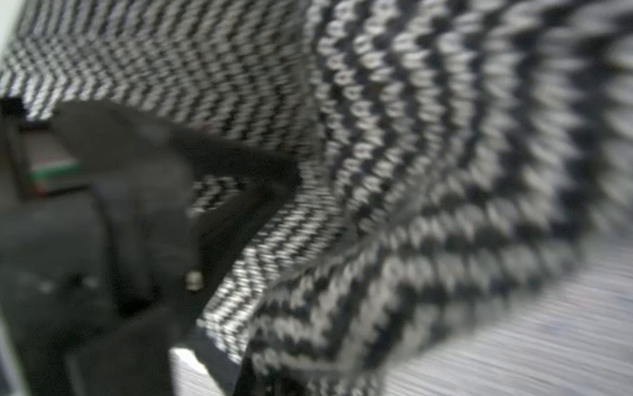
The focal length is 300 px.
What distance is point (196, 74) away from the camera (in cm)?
13.0

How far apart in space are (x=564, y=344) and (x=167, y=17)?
0.21 metres

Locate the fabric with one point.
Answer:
[419, 98]

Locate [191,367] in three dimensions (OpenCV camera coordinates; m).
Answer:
(-0.084, 0.104, 0.197)

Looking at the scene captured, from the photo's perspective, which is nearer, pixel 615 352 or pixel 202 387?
pixel 615 352

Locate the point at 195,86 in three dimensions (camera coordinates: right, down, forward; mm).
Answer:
(-57, -48, 133)

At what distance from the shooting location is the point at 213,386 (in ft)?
0.65

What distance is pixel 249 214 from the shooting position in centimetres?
10.3

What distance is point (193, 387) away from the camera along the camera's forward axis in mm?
201

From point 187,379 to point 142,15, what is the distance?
20.6cm

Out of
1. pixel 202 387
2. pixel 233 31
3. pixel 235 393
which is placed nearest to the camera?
pixel 235 393

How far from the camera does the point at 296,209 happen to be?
0.13 m

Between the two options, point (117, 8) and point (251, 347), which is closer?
point (251, 347)

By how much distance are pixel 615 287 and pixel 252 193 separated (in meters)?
0.14

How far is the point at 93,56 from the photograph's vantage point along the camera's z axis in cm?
14.0

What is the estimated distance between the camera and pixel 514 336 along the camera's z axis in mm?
143

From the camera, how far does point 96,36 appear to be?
136 millimetres

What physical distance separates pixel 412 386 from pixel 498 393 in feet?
0.12
